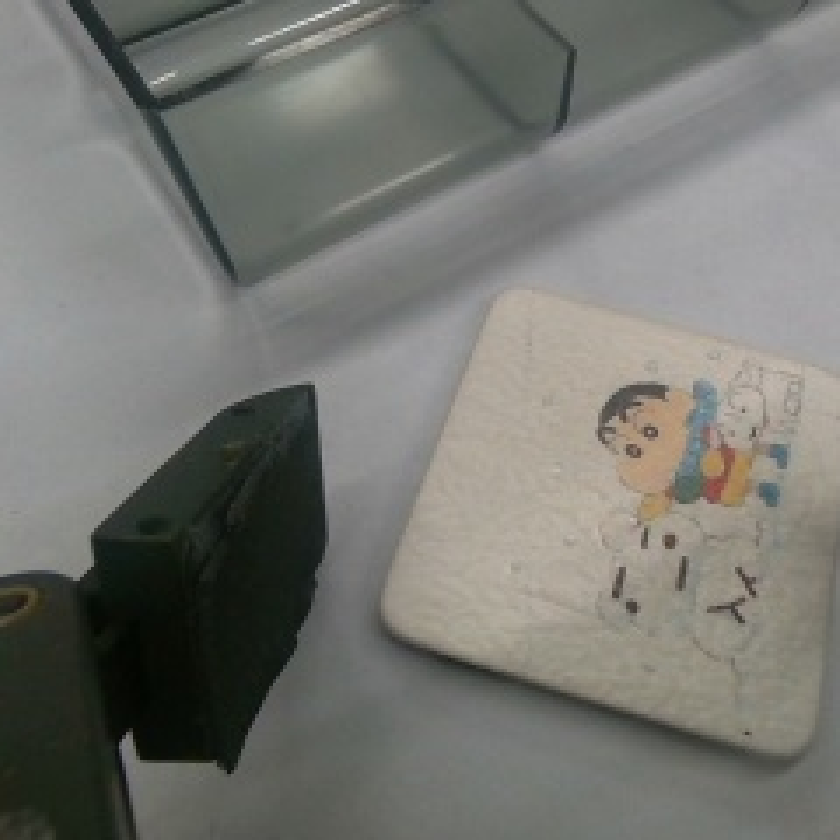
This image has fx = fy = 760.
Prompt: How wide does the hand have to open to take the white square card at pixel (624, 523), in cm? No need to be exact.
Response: I'd estimate 6 cm.

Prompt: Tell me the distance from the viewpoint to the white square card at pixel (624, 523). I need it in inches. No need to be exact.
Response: The camera is 4 in from the white square card at pixel (624, 523).

